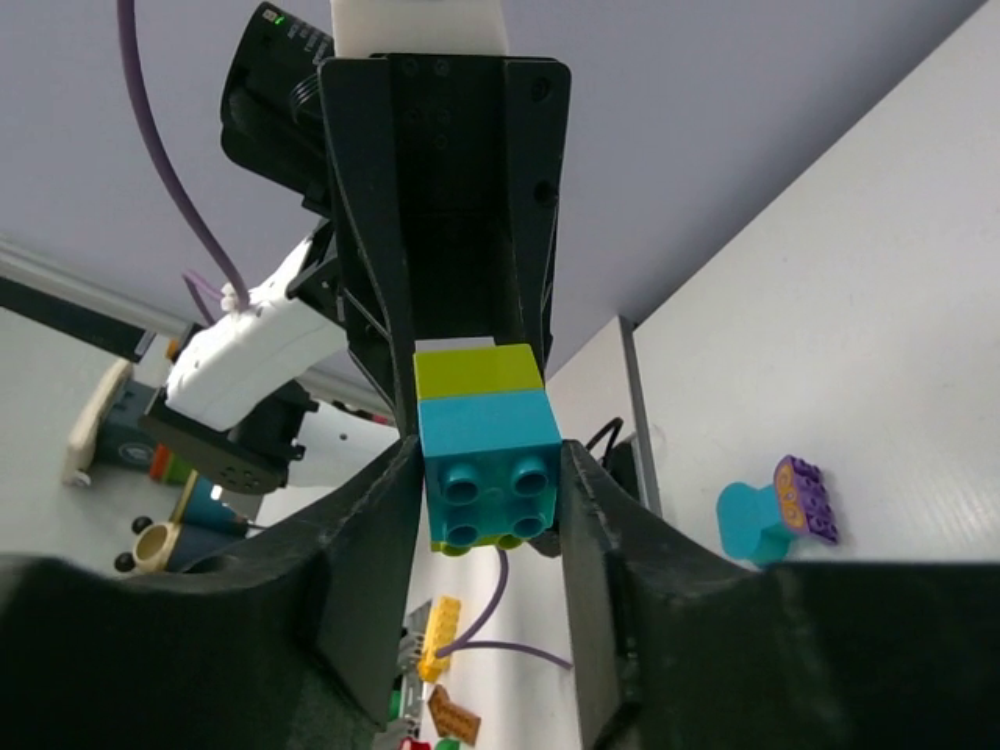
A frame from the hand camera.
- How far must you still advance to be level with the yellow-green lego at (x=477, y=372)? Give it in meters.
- Approximately 0.018 m.
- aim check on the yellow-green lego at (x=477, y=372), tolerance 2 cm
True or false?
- True.
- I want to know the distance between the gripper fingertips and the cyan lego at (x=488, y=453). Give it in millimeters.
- Approximately 13 mm.
